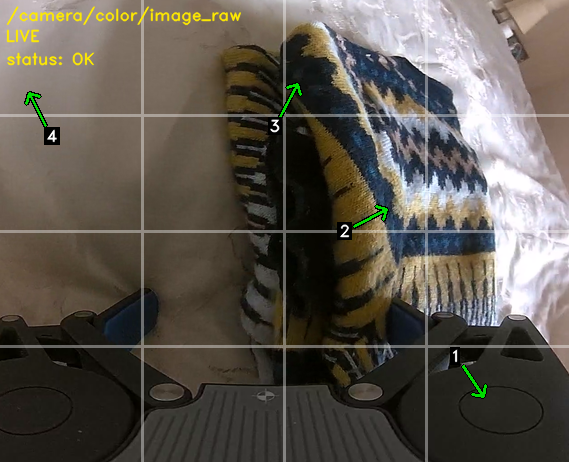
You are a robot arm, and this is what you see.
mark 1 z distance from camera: 55 mm
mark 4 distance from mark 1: 161 mm
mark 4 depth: 87 mm
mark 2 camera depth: 128 mm
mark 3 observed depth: 132 mm
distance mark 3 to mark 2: 63 mm
